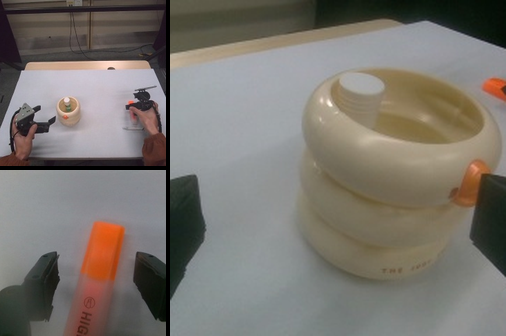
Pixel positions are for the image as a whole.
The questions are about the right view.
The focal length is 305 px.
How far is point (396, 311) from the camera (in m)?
0.174
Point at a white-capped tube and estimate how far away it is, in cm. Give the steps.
Location: (361, 95)
Edge pixels: (333, 89), (380, 104)
Span in the image = sqrt((380 - 333)**2 + (104 - 89)**2) = 49 px
True span ~ 2.7 cm
Depth = focal length * true span / span in the image = 305 * 2.7 / 49 = 16.8 cm
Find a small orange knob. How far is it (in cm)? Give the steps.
Location: (470, 184)
Edge pixels: (461, 205), (482, 163)
Span in the image = sqrt((482 - 461)**2 + (205 - 163)**2) = 47 px
True span ~ 2.0 cm
Depth = focal length * true span / span in the image = 305 * 2.0 / 47 = 13.0 cm
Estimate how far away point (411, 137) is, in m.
0.202
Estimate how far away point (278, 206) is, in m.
0.228
